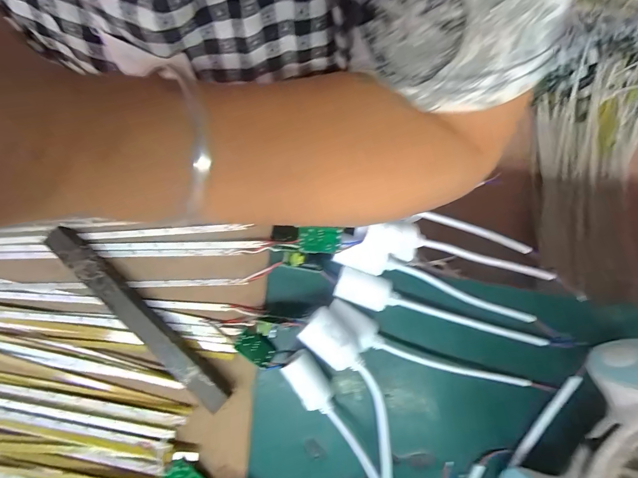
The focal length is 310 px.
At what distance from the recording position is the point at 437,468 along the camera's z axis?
274 mm

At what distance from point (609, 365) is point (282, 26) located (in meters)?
0.34

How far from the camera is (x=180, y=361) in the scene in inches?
10.42

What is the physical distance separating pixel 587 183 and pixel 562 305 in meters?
0.93

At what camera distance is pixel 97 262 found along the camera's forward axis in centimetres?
27.2

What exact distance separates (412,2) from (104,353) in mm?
341

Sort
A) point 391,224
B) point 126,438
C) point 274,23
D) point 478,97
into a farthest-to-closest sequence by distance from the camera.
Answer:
point 126,438
point 391,224
point 274,23
point 478,97

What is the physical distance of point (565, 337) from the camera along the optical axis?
0.27 metres

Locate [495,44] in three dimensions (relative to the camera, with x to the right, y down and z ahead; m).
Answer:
(0.071, -0.078, 0.125)

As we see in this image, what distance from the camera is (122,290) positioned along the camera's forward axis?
27.4 centimetres

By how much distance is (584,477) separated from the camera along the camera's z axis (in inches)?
8.90

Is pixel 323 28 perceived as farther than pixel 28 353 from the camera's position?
No

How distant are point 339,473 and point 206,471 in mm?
117

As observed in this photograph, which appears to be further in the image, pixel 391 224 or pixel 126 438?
pixel 126 438

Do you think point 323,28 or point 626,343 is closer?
point 323,28

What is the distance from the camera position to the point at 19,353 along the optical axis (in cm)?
27.5

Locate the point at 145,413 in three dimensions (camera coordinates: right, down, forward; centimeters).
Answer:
(-15.2, 15.3, 27.3)

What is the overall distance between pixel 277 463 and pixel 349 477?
65 millimetres

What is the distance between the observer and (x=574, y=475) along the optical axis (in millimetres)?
231

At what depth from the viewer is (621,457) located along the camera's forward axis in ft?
0.71

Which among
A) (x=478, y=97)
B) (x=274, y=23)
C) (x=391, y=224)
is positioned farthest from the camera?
(x=391, y=224)

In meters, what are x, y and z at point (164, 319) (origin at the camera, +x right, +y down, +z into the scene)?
(-0.141, 0.073, 0.282)

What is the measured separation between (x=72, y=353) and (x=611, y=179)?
134.1 centimetres
